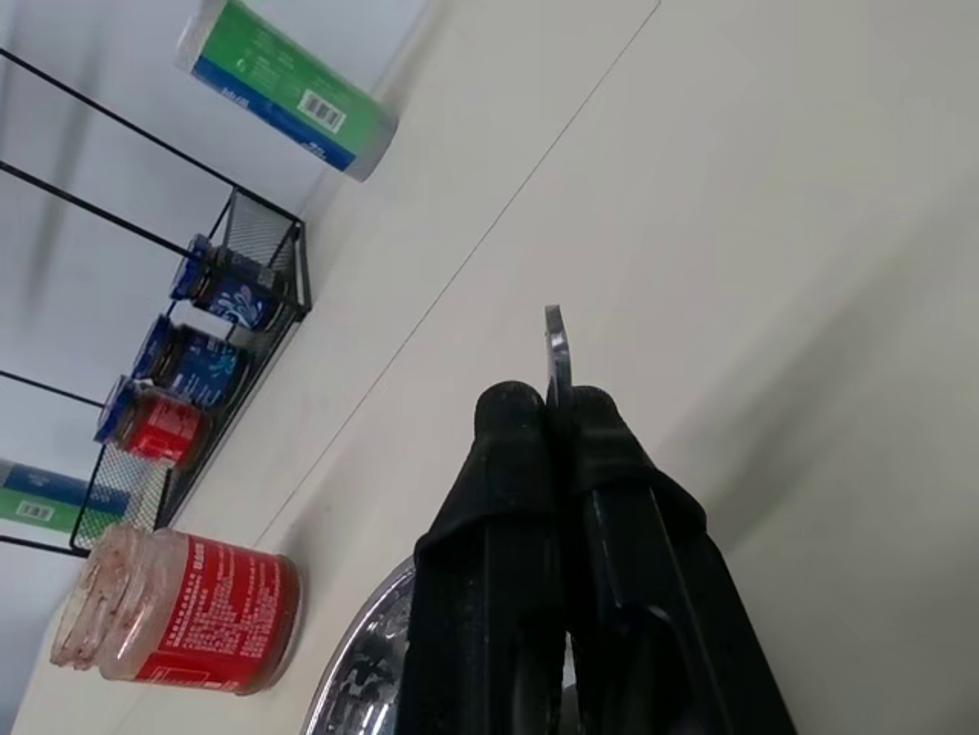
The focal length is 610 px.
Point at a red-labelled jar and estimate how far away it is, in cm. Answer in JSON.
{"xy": [175, 608], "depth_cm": 23.0}
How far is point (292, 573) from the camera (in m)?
0.272
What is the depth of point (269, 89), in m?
0.410
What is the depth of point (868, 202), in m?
0.129
